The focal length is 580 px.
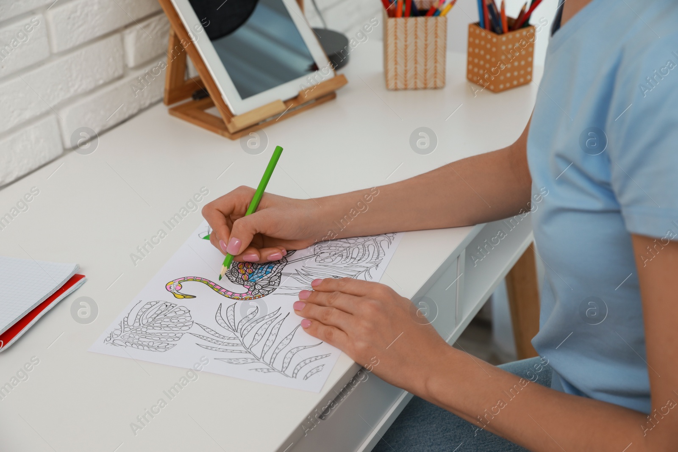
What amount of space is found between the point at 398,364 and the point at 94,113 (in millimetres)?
738

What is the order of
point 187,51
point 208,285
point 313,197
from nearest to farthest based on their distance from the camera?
point 208,285 → point 313,197 → point 187,51

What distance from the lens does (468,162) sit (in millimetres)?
784

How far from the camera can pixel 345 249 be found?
29.1 inches

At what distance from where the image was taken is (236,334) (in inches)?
24.0

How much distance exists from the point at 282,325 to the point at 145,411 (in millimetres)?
158

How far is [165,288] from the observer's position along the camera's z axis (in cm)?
68

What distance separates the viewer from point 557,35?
549 mm

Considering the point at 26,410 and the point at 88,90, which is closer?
the point at 26,410

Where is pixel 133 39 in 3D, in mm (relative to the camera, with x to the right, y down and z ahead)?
(-372, -337, 1053)

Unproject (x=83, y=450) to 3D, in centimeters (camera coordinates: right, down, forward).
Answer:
(-22, 19, 50)

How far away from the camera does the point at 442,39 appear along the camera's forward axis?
1.11 metres

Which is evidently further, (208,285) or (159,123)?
(159,123)

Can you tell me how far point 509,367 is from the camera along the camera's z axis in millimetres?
840

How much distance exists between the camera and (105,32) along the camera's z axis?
1003 mm

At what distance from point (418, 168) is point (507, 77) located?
1.16ft

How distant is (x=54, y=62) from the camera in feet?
3.08

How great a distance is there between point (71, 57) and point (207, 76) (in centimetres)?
22

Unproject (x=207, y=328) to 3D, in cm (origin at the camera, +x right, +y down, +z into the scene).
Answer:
(-14, 11, 62)

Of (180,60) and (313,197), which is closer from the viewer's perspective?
(313,197)

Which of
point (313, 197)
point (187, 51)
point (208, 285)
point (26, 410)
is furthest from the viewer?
point (187, 51)

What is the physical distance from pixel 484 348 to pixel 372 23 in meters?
0.98

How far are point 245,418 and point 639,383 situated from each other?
0.37 meters
